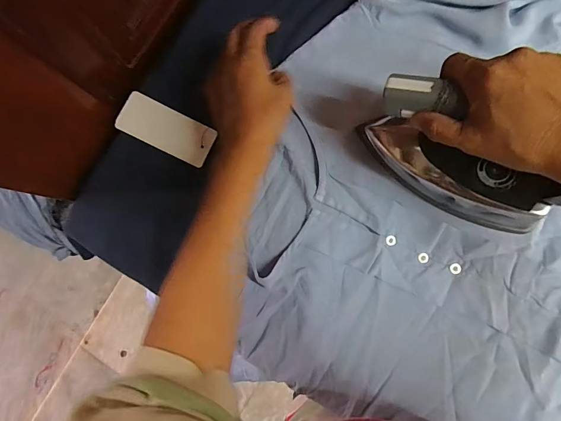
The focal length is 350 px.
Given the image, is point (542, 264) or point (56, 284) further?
point (56, 284)

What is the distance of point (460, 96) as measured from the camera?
0.250 meters

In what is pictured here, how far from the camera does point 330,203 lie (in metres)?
0.378

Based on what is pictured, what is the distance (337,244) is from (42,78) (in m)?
0.421

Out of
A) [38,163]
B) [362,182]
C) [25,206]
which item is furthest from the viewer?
[25,206]

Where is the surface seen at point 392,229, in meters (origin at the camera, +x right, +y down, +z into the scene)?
(0.115, 0.019, 0.361)

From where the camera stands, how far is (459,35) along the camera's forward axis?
37.5 centimetres

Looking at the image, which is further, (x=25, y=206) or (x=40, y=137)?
(x=25, y=206)

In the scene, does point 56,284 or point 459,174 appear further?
point 56,284

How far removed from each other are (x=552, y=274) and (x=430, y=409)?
17.7cm

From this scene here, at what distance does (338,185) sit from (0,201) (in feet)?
3.125

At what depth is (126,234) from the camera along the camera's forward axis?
1.357 feet

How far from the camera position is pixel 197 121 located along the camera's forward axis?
0.405m

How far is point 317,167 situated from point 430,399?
10.17 inches

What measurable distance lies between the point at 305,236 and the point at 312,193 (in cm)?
4.7

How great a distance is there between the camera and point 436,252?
35.9 cm

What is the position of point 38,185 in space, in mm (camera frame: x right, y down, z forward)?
(-289, -29, 422)

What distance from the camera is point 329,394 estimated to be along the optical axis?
1.169 feet

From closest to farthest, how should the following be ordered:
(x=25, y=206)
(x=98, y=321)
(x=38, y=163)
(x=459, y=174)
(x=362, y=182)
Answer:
(x=459, y=174) → (x=362, y=182) → (x=38, y=163) → (x=25, y=206) → (x=98, y=321)

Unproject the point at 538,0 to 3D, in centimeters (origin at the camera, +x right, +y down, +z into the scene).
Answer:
(27.1, -22.1, 37.1)

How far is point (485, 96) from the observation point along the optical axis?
0.233 m

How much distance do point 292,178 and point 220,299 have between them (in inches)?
6.29

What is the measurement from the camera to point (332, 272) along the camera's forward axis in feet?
1.211
